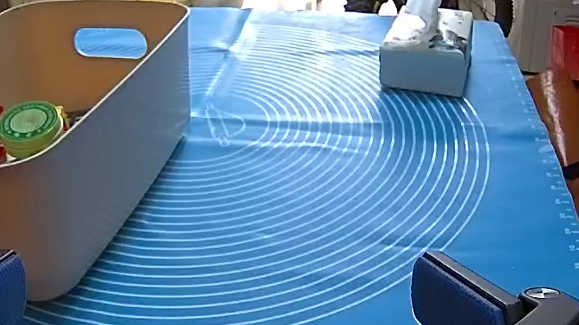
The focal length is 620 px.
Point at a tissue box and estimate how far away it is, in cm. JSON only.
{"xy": [434, 68], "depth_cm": 60.3}
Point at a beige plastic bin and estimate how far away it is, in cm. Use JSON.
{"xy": [65, 200], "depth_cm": 35.7}
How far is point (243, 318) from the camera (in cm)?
36.7
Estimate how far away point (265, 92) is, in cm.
65.0
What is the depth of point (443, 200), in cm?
46.0
